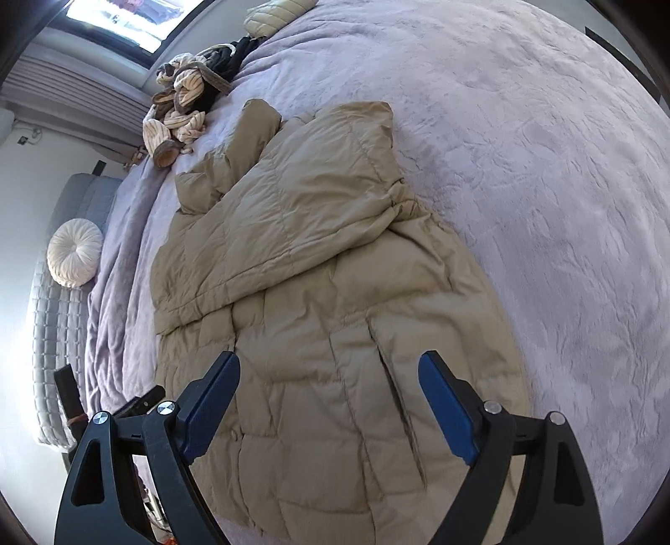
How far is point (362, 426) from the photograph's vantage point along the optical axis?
0.19 metres

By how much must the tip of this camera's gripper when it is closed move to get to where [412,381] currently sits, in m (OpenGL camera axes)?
(0.056, -0.032, -0.048)

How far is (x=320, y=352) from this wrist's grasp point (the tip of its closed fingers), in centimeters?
9.7

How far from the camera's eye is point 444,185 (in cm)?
21.7

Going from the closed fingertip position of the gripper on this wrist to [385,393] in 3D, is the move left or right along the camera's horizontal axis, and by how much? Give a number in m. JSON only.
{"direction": "right", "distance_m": 0.038}

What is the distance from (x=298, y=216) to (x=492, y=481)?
0.24m

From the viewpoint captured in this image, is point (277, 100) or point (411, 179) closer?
point (411, 179)

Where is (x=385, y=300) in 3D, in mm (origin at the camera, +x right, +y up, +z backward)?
(41, -10, -204)

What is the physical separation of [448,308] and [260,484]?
0.26 m

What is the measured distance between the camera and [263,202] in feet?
0.90

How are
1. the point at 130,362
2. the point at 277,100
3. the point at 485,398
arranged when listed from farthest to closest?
the point at 130,362 → the point at 277,100 → the point at 485,398

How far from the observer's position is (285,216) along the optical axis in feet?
0.82

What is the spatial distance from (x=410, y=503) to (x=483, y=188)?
0.905 ft

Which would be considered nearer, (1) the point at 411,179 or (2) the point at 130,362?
(1) the point at 411,179

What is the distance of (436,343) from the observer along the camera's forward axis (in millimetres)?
175

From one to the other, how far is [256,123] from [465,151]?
286 millimetres

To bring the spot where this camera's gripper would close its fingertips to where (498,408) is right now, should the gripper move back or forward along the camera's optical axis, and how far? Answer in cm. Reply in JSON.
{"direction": "back", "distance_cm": 6.2}

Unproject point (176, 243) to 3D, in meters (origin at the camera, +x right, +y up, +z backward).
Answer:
(-0.271, 0.077, -0.388)

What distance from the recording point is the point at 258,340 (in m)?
0.27

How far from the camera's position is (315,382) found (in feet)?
0.72

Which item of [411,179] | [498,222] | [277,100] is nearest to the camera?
[498,222]

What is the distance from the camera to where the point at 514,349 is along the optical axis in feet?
0.47

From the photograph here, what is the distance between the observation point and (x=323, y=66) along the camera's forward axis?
0.36 meters

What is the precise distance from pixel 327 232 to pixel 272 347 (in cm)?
12.3

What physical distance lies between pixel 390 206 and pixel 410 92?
190 millimetres

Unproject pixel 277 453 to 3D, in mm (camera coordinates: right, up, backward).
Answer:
(-56, -166, -221)

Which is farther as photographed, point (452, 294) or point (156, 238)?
point (156, 238)
